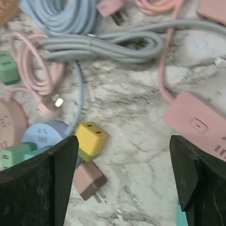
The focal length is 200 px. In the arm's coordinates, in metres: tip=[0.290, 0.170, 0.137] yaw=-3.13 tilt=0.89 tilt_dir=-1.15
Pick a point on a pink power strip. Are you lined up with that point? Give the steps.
Pink power strip: at (224, 136)
Where the gripper would land if lowered vertically: (163, 123)
Offset right in the picture: about 0.065 m
Offset up in the picture: about -0.011 m
Picture right, in the arm's axes = (cos(yaw), sin(yaw)) = (cos(-3.13), sin(-3.13)) = (-1.000, -0.012)
Picture up, in the arm's axes = (-sin(yaw), cos(yaw)) = (0.012, -1.000)
Move = offset right * picture right + offset up * picture up = 0.065 * (-1.000, -0.012) + (-0.011) * (0.012, -1.000) = (-0.065, 0.010) m
New position = tip + move = (0.290, 0.170) + (-0.065, 0.010) = (0.225, 0.180) m
Distance to move = sqrt((-0.065)^2 + 0.010^2) = 0.066 m
Lined up (within 0.02 m)? 0.066 >= 0.02, so no
